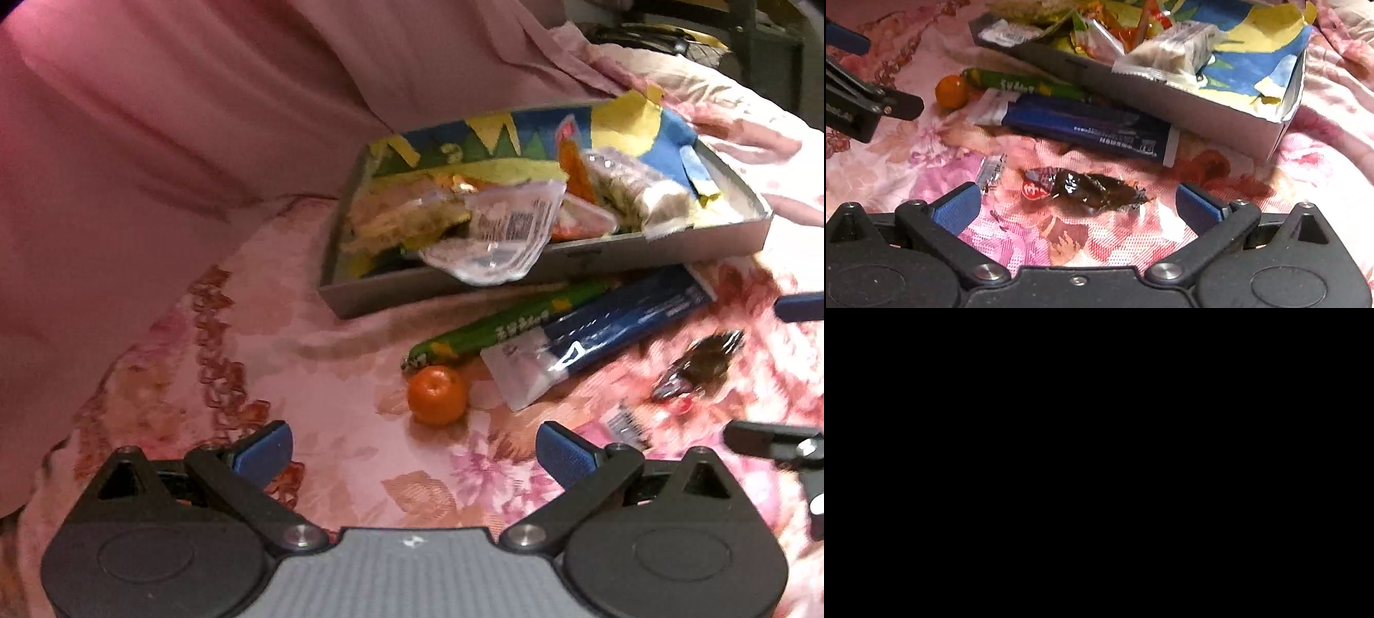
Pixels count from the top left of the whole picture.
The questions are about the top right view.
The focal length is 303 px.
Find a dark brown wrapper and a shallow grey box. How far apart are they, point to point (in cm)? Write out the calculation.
Dark brown wrapper: at (1086, 189), depth: about 19.4 cm
Shallow grey box: at (1155, 98), depth: about 21.3 cm
Gap in the image plane: about 7.8 cm
Depth gap = 21.3 - 19.4 = 1.9 cm
Distance = sqrt(gap in the image plane^2 + depth gap^2) = sqrt(7.8^2 + 1.9^2) = 8.0 cm
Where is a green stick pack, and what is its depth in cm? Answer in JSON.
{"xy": [1026, 84], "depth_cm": 27.0}
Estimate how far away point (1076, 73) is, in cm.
25.7
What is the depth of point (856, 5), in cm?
50.8
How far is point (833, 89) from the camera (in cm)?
11.2
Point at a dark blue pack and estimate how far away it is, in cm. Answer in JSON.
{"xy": [1086, 126], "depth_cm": 23.1}
